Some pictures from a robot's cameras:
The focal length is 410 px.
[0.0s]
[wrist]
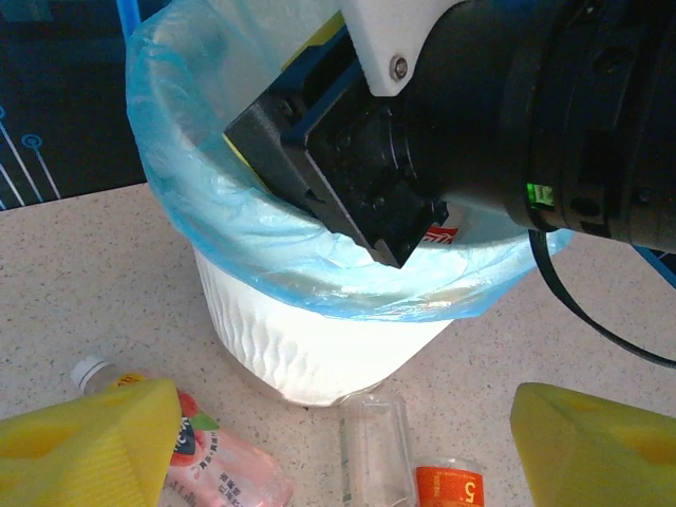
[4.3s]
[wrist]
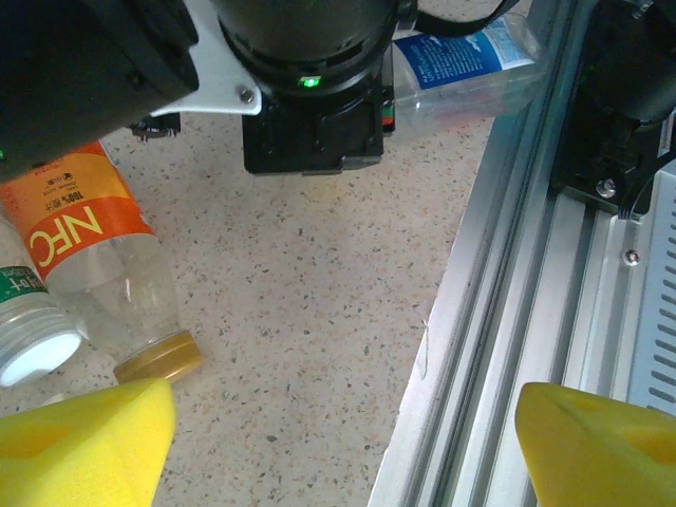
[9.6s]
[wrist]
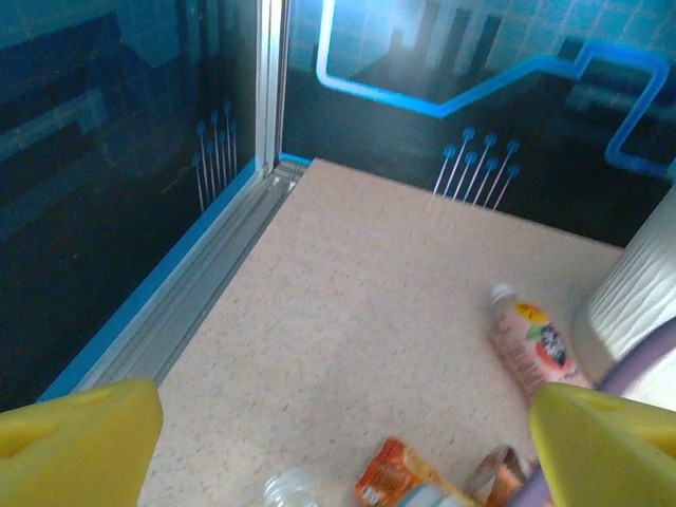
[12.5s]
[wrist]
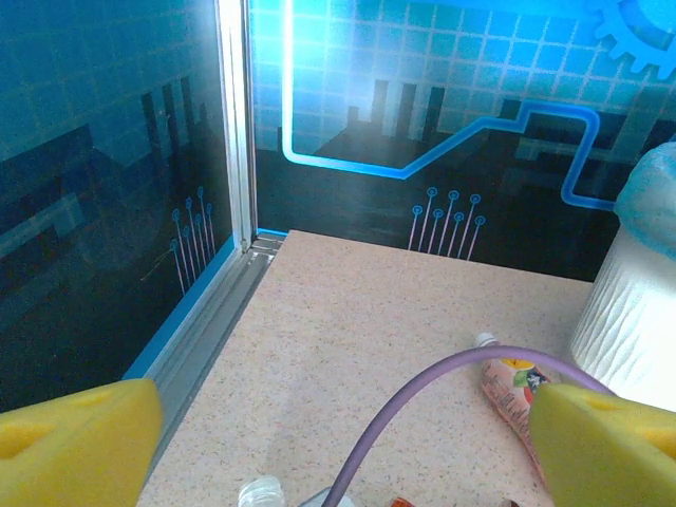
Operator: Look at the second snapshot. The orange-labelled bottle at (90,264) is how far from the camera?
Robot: 19.8 centimetres
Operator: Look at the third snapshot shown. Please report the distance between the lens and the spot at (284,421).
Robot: 41.9 centimetres
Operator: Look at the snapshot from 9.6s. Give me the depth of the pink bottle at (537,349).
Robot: 45.9 centimetres
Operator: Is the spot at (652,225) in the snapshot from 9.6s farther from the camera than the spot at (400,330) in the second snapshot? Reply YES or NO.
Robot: YES
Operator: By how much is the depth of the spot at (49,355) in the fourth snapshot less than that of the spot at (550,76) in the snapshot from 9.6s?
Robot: 19.3 centimetres
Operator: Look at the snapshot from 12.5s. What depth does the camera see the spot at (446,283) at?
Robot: 70.6 centimetres
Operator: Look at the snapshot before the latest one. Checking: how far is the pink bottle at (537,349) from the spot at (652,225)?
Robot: 18.1 centimetres
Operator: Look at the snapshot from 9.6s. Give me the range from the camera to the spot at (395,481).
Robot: 33.9 centimetres
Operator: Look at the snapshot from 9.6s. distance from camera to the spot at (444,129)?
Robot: 67.7 centimetres
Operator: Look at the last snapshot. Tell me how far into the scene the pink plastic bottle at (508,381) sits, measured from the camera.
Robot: 47.6 centimetres
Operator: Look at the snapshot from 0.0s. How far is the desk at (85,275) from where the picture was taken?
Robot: 44.3 centimetres
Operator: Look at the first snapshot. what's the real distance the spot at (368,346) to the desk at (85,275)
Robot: 35.0 centimetres
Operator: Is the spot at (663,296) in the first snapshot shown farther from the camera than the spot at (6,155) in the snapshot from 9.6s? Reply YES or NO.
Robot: YES
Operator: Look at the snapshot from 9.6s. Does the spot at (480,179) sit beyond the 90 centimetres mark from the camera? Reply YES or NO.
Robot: NO
